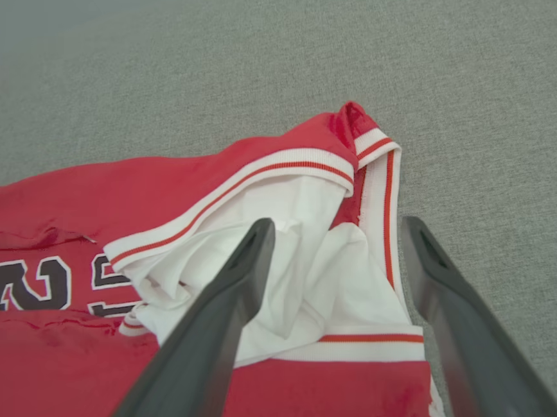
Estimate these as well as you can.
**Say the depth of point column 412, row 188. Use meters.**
0.180 meters

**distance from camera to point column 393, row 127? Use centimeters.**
19.7 centimeters

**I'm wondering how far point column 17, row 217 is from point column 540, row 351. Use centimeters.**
33.8 centimeters

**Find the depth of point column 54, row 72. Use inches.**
13.3 inches

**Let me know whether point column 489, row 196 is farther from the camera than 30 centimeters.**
No

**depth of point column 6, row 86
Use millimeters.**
357 millimeters

